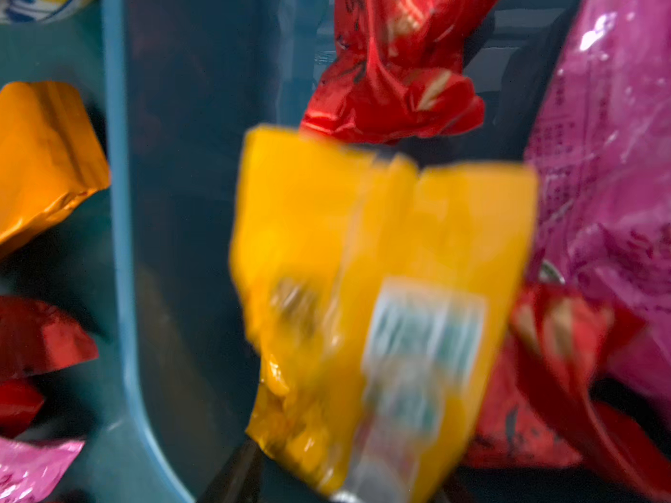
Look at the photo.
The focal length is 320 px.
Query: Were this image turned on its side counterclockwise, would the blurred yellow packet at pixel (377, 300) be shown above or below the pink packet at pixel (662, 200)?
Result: Below
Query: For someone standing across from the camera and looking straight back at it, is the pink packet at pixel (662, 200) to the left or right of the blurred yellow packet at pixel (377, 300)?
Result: Left
